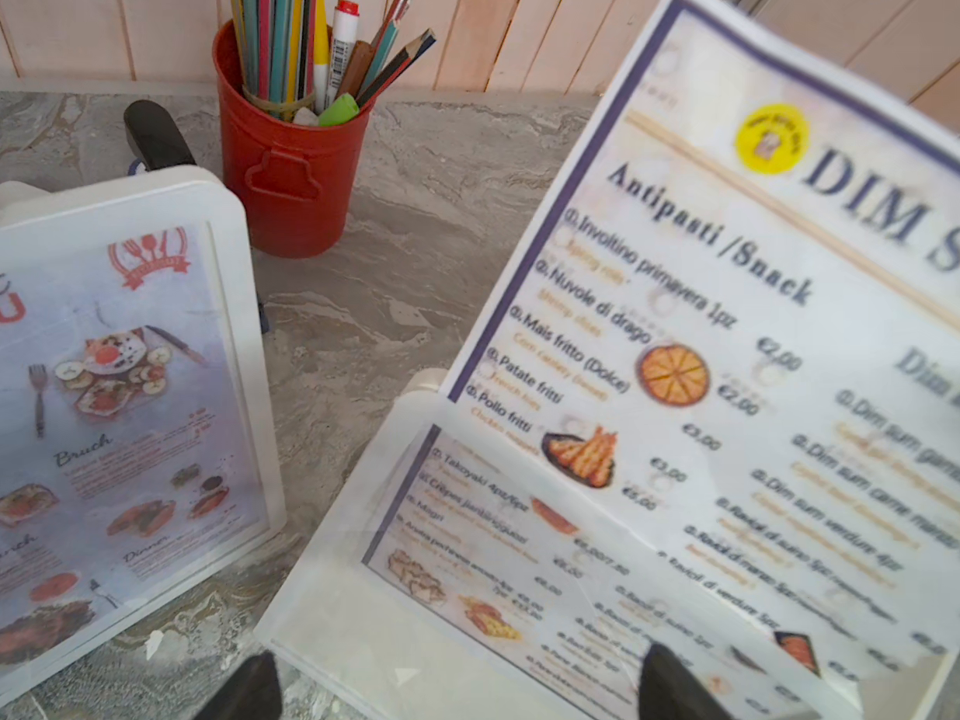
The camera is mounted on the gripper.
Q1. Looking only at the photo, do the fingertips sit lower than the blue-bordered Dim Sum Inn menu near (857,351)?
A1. yes

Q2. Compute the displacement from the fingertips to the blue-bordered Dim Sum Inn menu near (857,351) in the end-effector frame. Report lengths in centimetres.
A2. right: 8.4, up: 4.2, forward: 3.8

